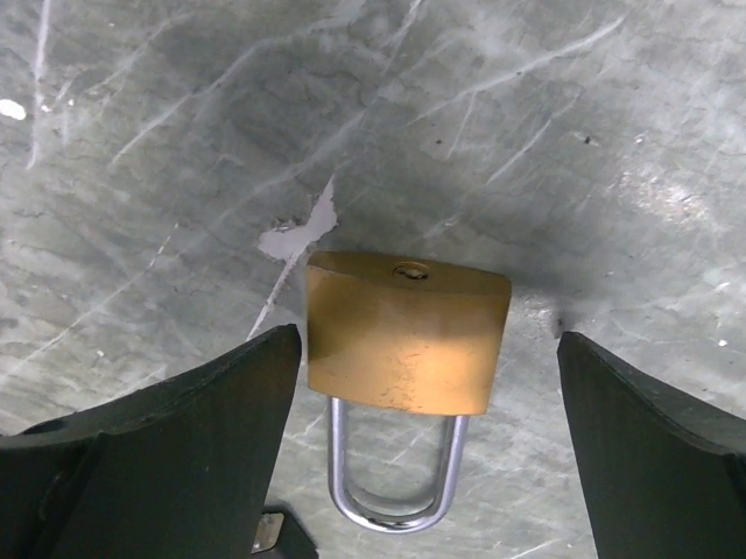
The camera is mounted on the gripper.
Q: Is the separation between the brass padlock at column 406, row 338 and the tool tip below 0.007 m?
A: no
